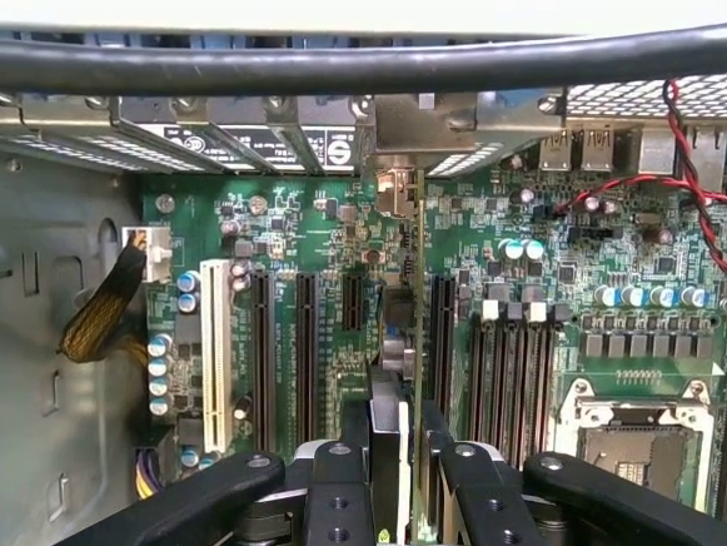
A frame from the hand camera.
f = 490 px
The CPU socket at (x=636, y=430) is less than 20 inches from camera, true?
Yes

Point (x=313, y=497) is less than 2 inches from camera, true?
No

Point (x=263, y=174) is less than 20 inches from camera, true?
Yes

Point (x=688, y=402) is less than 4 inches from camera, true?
No

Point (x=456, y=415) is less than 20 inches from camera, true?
Yes

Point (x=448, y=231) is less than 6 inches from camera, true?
No

